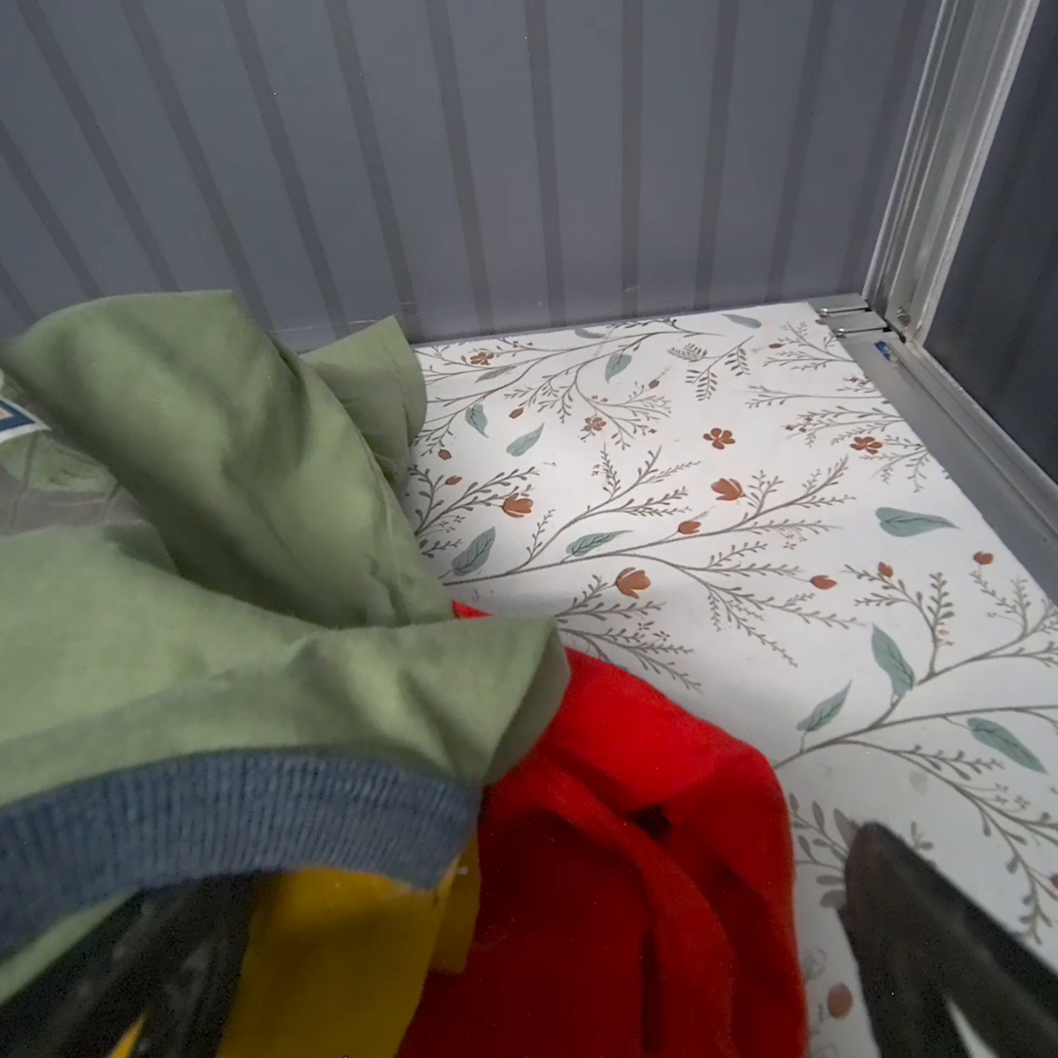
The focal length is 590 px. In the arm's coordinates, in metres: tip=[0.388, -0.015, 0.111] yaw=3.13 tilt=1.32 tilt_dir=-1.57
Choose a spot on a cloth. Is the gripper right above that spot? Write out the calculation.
Cloth: pixel (631, 953)
Where the gripper would land: (563, 965)
Error right in the image ≈ 0.016 m
Error up in the image ≈ 0.001 m
Image right, in the arm's axes = (cos(yaw), sin(yaw)) = (cos(3.13), sin(3.13)) = (-1.000, 0.012)
Image up, in the arm's axes = (-sin(yaw), cos(yaw)) = (-0.012, -1.000)
Move = error right * image right + error up * image up = 0.016 * (-1.000, 0.012) + 0.001 * (-0.012, -1.000) = (-0.016, -0.001) m
Goal = tip + move = (0.388, -0.015) + (-0.016, -0.001) = (0.372, -0.016) m
Distance to move = sqrt((-0.016)^2 + (-0.001)^2) = 0.016 m
Lined up (within 0.02 m)? 0.016 < 0.02, so yes
